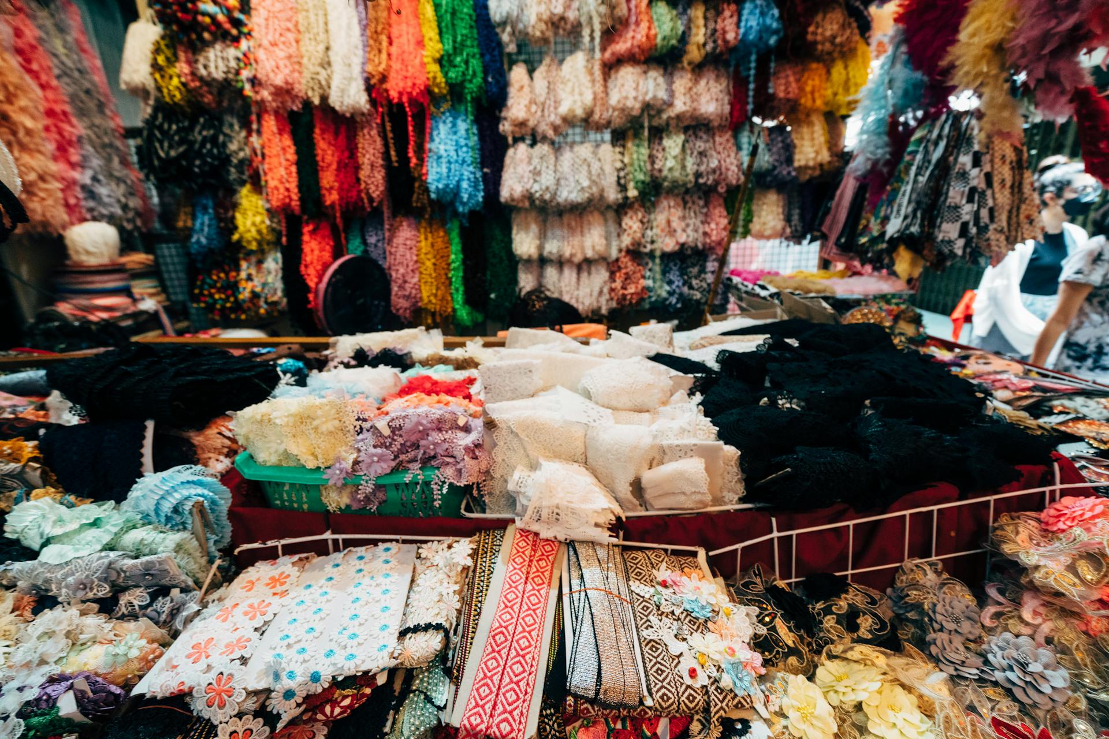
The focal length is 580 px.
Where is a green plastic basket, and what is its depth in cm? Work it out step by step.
Position in the image: (395, 483)
Edge pixels: (235, 467), (464, 499)
Apparent span = sqrt((464 - 235)^2 + (499 - 467)^2) = 231 px
True span: about 33.0 cm
Distance from the camera = focal length * true span / apparent span = 580 * 33.0 / 231 = 82.9 cm
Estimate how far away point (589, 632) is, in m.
0.682
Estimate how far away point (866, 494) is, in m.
0.811
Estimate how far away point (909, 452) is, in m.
0.808
